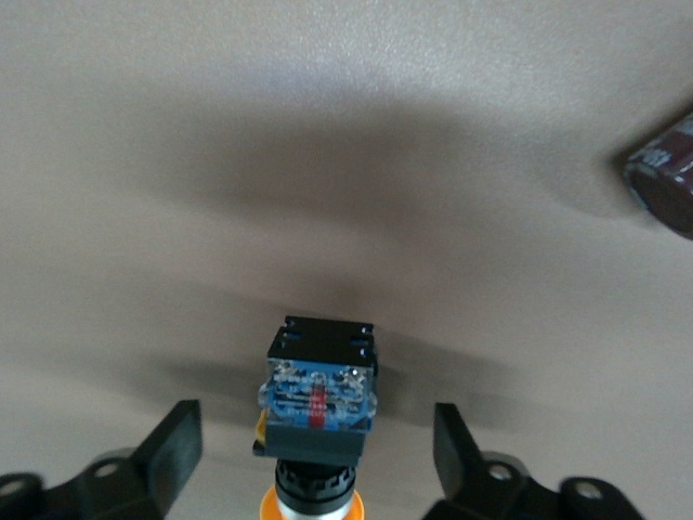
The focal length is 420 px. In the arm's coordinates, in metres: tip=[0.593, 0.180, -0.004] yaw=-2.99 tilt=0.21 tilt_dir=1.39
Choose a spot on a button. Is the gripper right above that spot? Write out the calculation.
Button: pixel (318, 395)
Going straight down, the gripper lands at: (321, 414)
Error right in the image ≈ 0.003 m
Error up in the image ≈ 0.028 m
Image right, in the arm's axes = (cos(yaw), sin(yaw)) = (cos(-2.99), sin(-2.99)) = (-0.989, -0.151)
Image up, in the arm's axes = (-sin(yaw), cos(yaw)) = (0.151, -0.989)
Move = error right × image right + error up × image up = 0.003 × (-0.989, -0.151) + 0.028 × (0.151, -0.989) = (0.001, -0.028) m
Goal = tip + move = (0.593, 0.180) + (0.001, -0.028) = (0.594, 0.152) m
Distance to move = √(0.001² + (-0.028)²) = 0.028 m
Lined up (within 0.02 m)? 0.028 ≥ 0.02, so no
